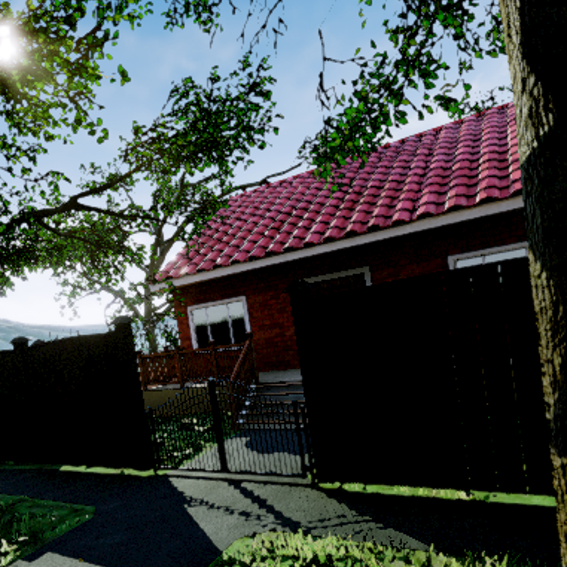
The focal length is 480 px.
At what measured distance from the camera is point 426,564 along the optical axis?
4029 millimetres

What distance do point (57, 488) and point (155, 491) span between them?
2003mm

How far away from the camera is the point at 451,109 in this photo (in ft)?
28.0

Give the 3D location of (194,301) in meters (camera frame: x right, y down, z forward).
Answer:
(-2.66, 0.54, 13.71)

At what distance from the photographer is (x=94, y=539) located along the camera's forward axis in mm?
5067

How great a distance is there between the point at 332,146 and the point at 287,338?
254 inches

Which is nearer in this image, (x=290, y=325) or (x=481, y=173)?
(x=481, y=173)

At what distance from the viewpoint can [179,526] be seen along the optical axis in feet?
17.1

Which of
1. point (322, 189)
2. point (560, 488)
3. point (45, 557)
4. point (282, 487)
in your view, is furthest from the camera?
point (322, 189)

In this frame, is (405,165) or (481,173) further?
(405,165)

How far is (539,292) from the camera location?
2.82 metres

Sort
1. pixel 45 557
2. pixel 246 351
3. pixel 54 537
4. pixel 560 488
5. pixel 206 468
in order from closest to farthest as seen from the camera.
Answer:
1. pixel 560 488
2. pixel 45 557
3. pixel 54 537
4. pixel 206 468
5. pixel 246 351

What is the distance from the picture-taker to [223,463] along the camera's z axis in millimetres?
6809

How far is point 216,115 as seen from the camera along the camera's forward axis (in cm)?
619

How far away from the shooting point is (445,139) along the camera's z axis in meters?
14.1

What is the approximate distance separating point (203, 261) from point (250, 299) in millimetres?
1748

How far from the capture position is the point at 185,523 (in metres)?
5.28

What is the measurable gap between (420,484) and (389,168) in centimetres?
1018

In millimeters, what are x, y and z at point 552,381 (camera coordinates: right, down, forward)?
(1401, 541, 2727)

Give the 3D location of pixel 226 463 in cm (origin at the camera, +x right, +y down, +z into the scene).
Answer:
(-86, 271, 682)

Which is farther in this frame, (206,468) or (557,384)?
(206,468)

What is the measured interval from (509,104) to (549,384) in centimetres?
1382

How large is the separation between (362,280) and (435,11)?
6119 millimetres
